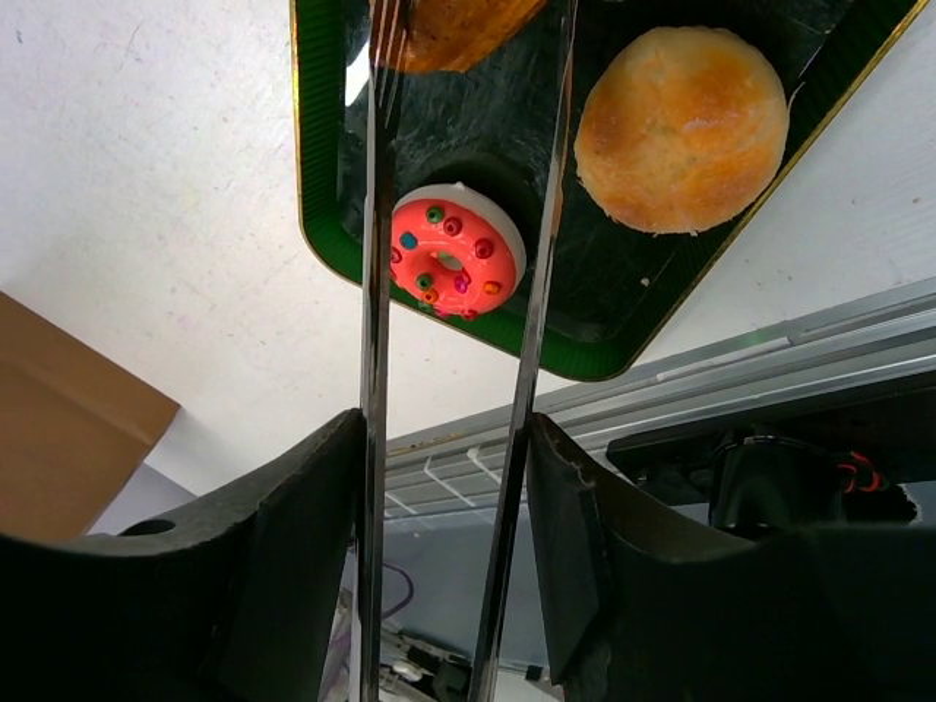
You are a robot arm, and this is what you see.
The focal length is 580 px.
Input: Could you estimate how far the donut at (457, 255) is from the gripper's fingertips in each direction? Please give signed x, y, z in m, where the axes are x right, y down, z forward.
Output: 0.001, -0.063, 0.105
